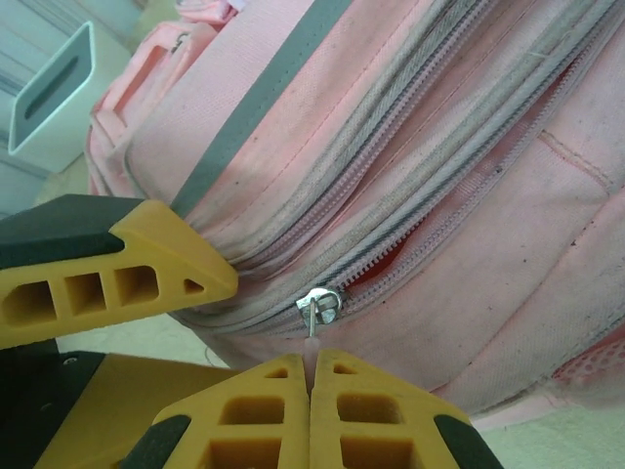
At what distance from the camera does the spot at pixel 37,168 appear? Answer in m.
0.579 m
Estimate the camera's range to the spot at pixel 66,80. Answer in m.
0.478 m
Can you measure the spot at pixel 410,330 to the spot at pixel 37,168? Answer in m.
0.650 m
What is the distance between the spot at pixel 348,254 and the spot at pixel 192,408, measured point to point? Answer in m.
0.059 m
